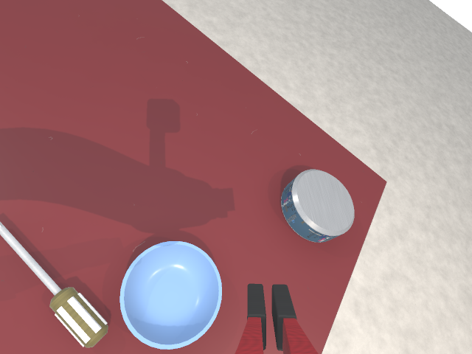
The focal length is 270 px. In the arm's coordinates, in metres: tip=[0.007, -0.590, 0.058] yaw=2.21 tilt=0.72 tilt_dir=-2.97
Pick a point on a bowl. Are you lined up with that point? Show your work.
Bowl: pixel (170, 295)
Going straight down, the gripper lands at: (209, 313)
Offset right in the image ≈ -0.033 m
Offset up in the image ≈ 0.014 m
Image right, in the arm's axes = (cos(yaw), sin(yaw)) = (cos(2.21), sin(2.21)) = (-0.597, 0.803)
Image up, in the arm's axes = (-sin(yaw), cos(yaw)) = (-0.803, -0.597)
Move = offset right × image right + offset up × image up = -0.033 × (-0.597, 0.803) + 0.014 × (-0.803, -0.597) = (0.008, -0.035) m
Target = tip + move = (0.007, -0.590) + (0.008, -0.035) = (0.015, -0.625) m
Length of the move = √(0.008² + (-0.035)²) = 0.036 m
Lined up (within 0.02 m)? 0.036 ≥ 0.02, so no
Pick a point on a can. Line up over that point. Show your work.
Can: pixel (317, 206)
Going straight down, the gripper lands at: (209, 313)
Offset right in the image ≈ 0.113 m
Offset up in the image ≈ 0.114 m
Image right, in the arm's axes = (cos(yaw), sin(yaw)) = (cos(2.21), sin(2.21)) = (-0.597, 0.803)
Image up, in the arm's axes = (-sin(yaw), cos(yaw)) = (-0.803, -0.597)
Move = offset right × image right + offset up × image up = 0.113 × (-0.597, 0.803) + 0.114 × (-0.803, -0.597) = (-0.159, 0.023) m
Target = tip + move = (0.007, -0.590) + (-0.159, 0.023) = (-0.152, -0.567) m
Length of the move = √((-0.159)² + 0.023²) = 0.161 m
Lined up to begin with (within 0.02 m)? 0.161 ≥ 0.02, so no
